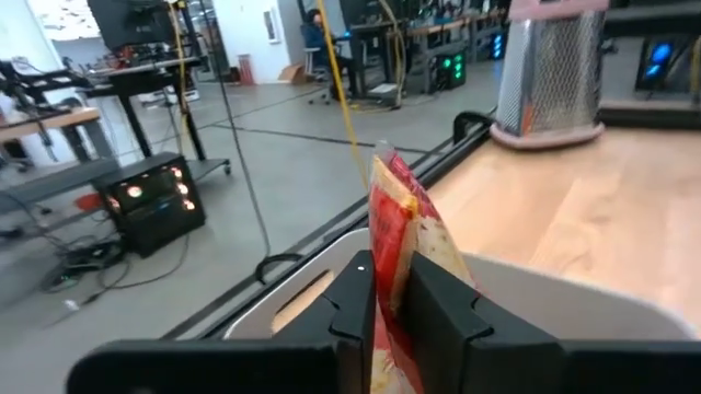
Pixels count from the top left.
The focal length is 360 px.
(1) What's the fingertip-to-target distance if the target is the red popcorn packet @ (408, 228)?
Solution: about 1.5 centimeters
